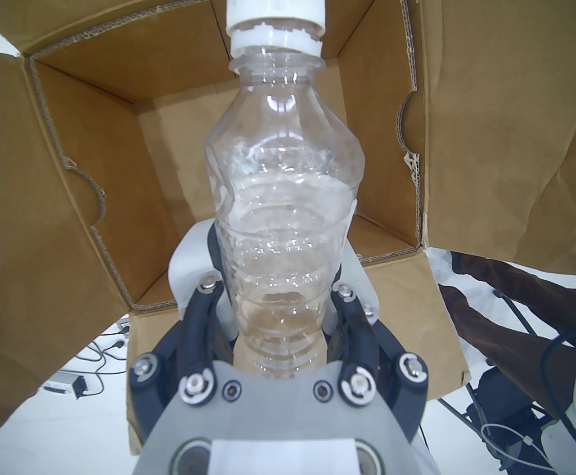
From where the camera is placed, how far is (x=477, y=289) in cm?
117.6

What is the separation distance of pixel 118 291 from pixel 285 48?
0.803 ft

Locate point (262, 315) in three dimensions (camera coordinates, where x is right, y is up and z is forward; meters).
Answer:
(-0.008, -0.036, 0.103)

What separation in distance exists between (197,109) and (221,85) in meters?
0.05

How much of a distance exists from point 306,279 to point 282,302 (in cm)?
1.7

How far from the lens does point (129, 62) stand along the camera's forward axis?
0.19 meters

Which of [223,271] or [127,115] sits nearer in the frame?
[223,271]

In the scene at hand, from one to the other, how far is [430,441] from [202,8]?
2.56 meters

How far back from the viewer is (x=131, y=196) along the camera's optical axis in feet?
0.82

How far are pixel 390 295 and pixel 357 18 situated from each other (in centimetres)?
28.9

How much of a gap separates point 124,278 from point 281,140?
23.1 centimetres

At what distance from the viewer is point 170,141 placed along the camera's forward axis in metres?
0.30

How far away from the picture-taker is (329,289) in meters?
0.10

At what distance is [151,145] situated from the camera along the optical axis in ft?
0.99

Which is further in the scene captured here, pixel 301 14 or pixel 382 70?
pixel 382 70

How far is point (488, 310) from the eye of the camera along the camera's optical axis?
121.3 centimetres

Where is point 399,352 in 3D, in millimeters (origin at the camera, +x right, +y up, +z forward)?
(43, -41, 76)

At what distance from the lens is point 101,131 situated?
21.4 centimetres

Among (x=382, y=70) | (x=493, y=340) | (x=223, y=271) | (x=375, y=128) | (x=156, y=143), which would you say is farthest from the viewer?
(x=493, y=340)

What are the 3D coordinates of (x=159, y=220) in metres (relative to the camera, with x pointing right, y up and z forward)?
(-0.170, 0.028, 0.301)

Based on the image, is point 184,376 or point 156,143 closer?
point 184,376

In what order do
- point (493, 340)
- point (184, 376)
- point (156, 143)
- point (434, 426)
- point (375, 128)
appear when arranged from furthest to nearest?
point (434, 426), point (493, 340), point (156, 143), point (375, 128), point (184, 376)

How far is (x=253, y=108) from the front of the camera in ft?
0.23
